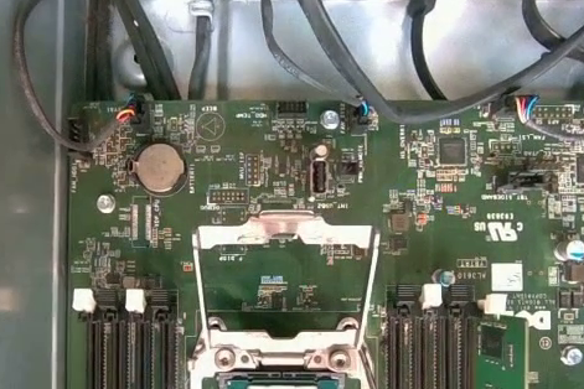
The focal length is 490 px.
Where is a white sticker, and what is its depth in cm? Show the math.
Location: (506, 274)
Edge pixels: (491, 277), (522, 277)
Span in the image = 522 - 491 = 31 px
Actual span ≈ 1.3 cm
Distance = focal length * actual span / span in the image = 490 * 1.3 / 31 = 20.5 cm
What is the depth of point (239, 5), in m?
0.225
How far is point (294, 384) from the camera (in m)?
0.198
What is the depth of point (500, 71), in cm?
22.0
